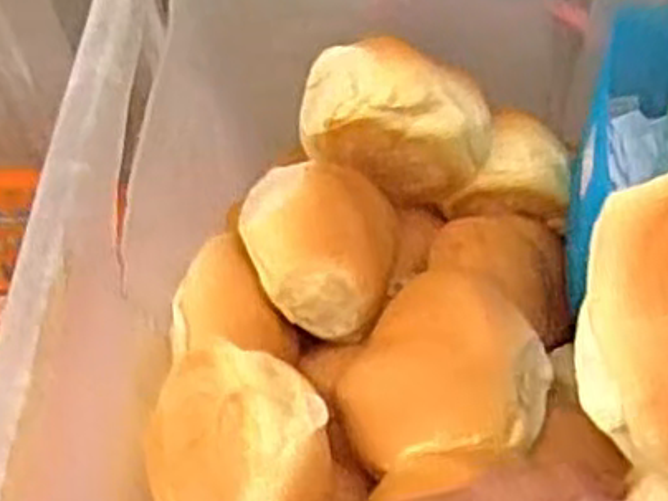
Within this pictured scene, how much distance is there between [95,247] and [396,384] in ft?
0.410

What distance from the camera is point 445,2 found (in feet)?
1.725

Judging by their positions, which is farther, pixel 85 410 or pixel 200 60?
pixel 200 60

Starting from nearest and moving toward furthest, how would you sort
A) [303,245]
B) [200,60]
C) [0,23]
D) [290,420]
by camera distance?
[290,420]
[303,245]
[200,60]
[0,23]

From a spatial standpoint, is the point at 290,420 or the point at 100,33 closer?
the point at 290,420

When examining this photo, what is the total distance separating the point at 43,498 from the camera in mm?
374

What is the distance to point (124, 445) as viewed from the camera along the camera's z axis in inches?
17.09

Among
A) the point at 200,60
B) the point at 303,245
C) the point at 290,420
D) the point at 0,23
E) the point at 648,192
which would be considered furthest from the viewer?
the point at 0,23

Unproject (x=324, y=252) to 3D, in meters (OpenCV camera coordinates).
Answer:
(-0.004, 0.001, 0.449)

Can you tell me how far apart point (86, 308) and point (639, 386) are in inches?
8.28

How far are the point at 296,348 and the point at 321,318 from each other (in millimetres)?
29

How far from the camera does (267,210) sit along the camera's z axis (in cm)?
45.1

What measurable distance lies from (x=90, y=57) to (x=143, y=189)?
0.057 m

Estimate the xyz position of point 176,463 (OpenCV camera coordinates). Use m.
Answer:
(-0.060, 0.080, 0.425)

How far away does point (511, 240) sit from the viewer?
482 mm

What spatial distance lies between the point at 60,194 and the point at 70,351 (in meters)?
0.058

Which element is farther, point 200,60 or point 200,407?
point 200,60

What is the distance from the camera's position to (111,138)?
17.35 inches

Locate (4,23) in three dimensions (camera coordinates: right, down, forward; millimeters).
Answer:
(-211, -145, 715)

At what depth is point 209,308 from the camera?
0.462 meters

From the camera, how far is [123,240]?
0.444 meters

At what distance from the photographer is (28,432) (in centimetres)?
37.0

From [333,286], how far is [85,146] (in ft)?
0.369
